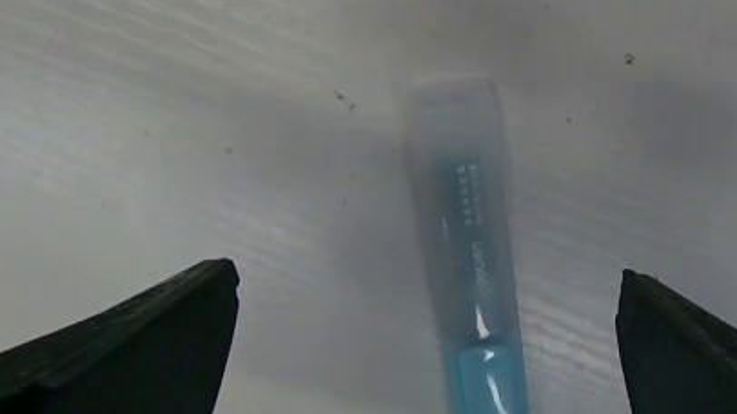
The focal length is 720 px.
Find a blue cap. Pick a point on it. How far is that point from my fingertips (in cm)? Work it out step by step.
Where the fingertips would meet: pixel (421, 284), depth ≈ 14.9 cm
Blue cap: pixel (483, 371), depth ≈ 20.5 cm
Forward = object depth - fingertip depth = 20.5 - 14.9 = 5.6 cm
Right of the fingertips ≈ 1.6 cm
Down from the fingertips ≈ 3.1 cm
Distance = √(forward² + right² + down²) = √(5.6² + 1.6² + 3.1²) = 6.6 cm
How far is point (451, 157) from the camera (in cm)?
19.2
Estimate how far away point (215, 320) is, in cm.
13.9
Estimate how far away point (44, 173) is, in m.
0.193
